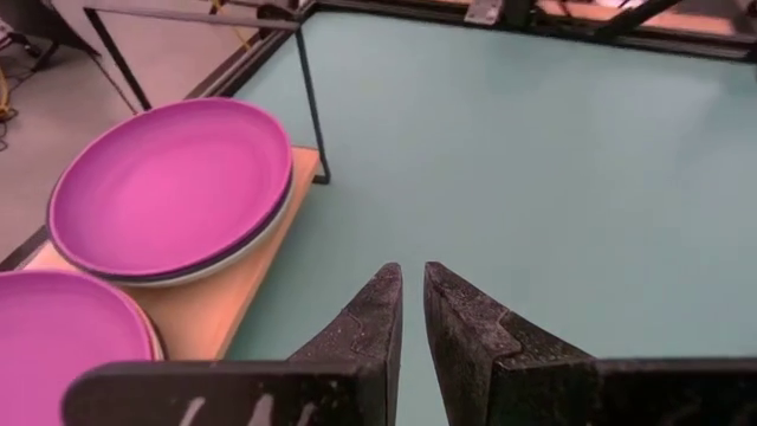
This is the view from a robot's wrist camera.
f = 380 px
Query: How far away from the fingertips is the round pink plastic plate located at x=172, y=187? [cm] Number only.
Result: 30.7
